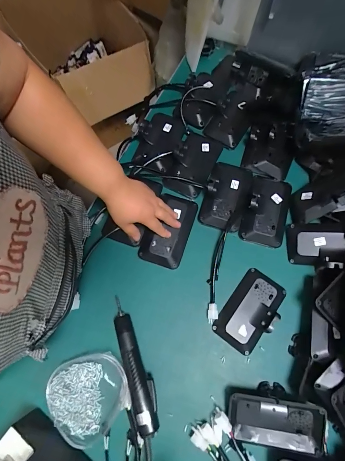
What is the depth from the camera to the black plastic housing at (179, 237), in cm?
57.1
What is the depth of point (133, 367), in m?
0.462
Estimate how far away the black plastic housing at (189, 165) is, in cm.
59.7
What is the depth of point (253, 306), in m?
0.489
